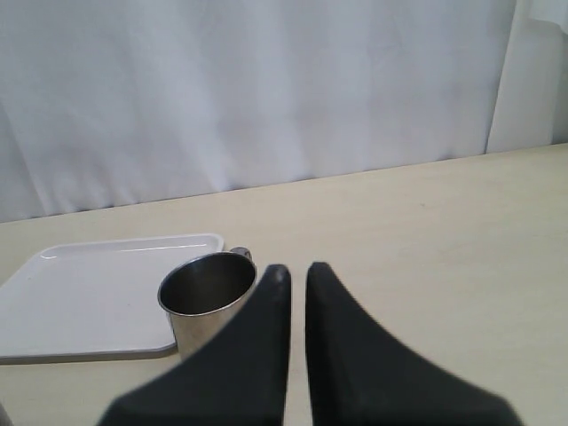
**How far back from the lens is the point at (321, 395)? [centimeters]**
The distance from the camera to the point at (321, 395) is 8.4 cm.

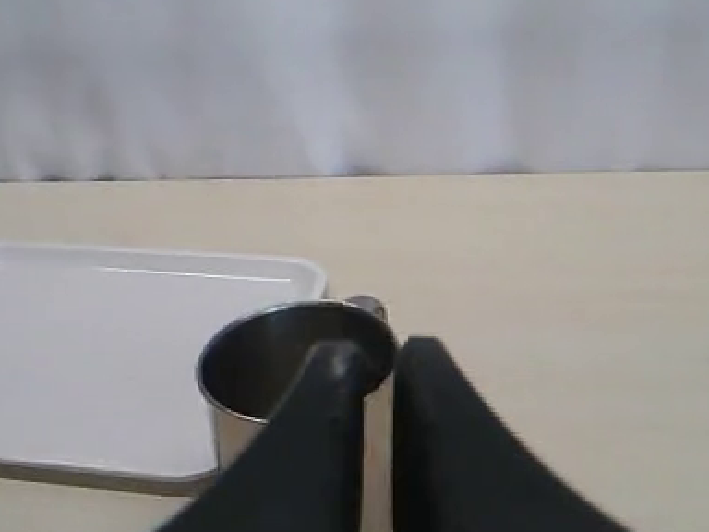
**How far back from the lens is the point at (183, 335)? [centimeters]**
The distance from the camera to the point at (183, 335) is 54.2 cm.

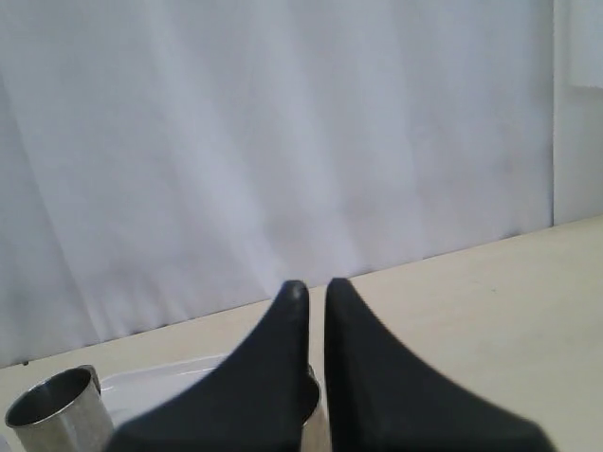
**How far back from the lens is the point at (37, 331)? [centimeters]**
The distance from the camera to the point at (37, 331) is 77.0 cm.

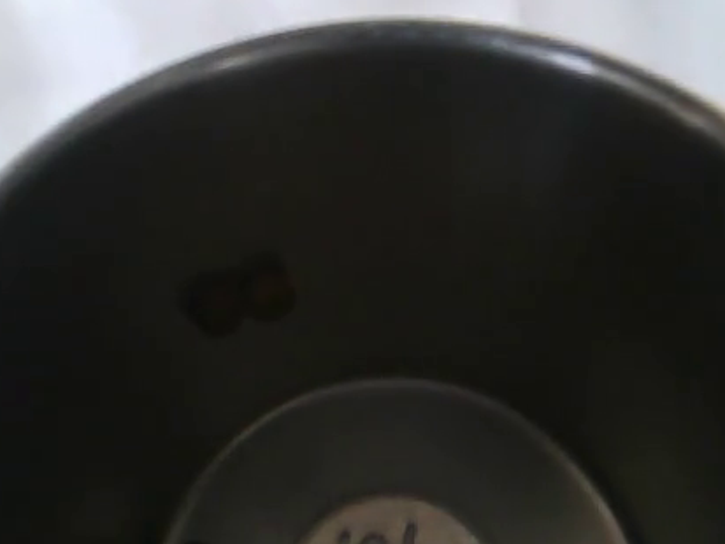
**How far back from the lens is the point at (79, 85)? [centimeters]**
The distance from the camera to the point at (79, 85) is 53.6 cm.

